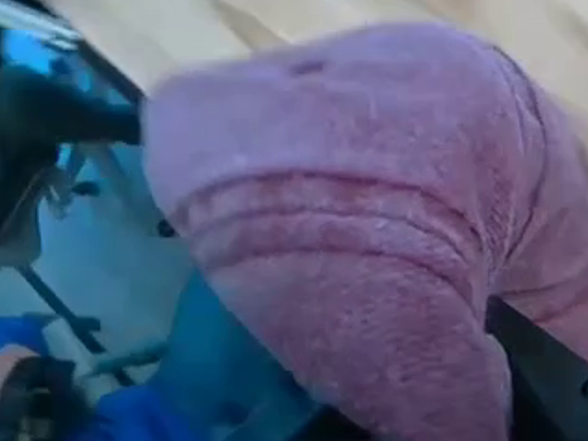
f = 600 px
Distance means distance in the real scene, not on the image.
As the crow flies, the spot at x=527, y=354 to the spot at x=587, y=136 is 348 millimeters.
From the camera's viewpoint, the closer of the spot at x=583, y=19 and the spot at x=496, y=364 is the spot at x=496, y=364.
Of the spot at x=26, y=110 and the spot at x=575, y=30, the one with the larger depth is the spot at x=26, y=110.
